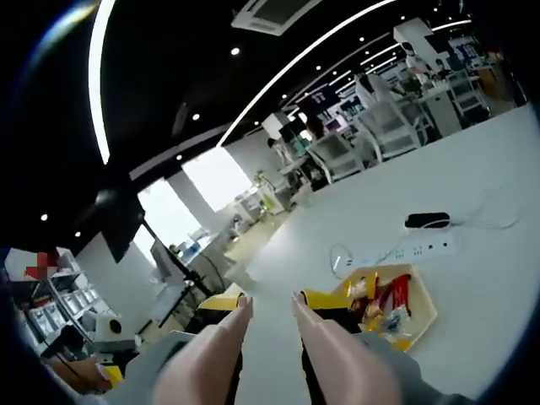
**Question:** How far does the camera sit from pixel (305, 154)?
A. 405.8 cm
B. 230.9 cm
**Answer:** A

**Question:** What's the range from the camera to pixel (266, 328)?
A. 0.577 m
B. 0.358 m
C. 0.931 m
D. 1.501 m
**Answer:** B

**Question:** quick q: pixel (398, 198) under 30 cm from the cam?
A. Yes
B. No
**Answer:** B

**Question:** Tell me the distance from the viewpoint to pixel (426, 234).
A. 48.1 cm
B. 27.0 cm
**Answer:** B

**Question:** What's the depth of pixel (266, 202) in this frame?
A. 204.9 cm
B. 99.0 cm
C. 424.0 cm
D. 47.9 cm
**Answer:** C

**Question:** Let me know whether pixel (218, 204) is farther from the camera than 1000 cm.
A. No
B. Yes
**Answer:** A

